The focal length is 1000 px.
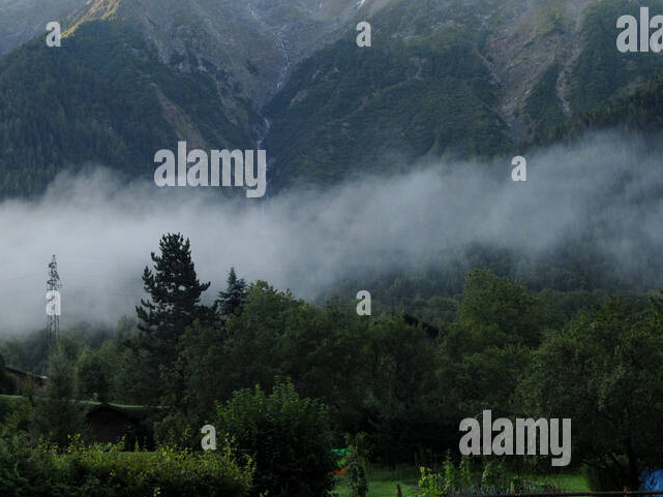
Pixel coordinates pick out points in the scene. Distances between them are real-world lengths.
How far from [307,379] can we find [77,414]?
16.5 m

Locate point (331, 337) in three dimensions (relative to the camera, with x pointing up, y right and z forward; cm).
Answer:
(-606, -8, 6865)

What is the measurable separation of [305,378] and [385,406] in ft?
20.5

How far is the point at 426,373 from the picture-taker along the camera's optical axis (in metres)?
72.2

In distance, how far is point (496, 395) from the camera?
65568mm

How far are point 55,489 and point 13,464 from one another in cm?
93

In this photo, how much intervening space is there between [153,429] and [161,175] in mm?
18954

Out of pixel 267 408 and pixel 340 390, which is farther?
pixel 340 390

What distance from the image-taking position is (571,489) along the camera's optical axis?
1762 inches

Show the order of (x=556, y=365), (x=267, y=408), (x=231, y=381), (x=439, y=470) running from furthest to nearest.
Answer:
(x=231, y=381), (x=439, y=470), (x=556, y=365), (x=267, y=408)

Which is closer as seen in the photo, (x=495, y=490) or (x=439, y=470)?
(x=495, y=490)

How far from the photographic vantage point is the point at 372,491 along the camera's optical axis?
4932 centimetres

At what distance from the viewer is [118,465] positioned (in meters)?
20.2

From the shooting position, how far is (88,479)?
63.6 ft

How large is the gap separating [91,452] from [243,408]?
37.8 ft

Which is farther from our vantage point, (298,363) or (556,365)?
(298,363)

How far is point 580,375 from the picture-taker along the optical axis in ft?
121

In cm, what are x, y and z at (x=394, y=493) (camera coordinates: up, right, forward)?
(-1117, 279, 4648)

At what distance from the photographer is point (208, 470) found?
21.1 meters

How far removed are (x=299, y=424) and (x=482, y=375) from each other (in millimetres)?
38306

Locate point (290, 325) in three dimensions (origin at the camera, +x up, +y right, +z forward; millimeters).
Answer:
(-5279, -2872, 68161)

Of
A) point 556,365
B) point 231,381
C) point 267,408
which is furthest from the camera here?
point 231,381

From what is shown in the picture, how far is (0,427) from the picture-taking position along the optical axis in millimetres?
22083
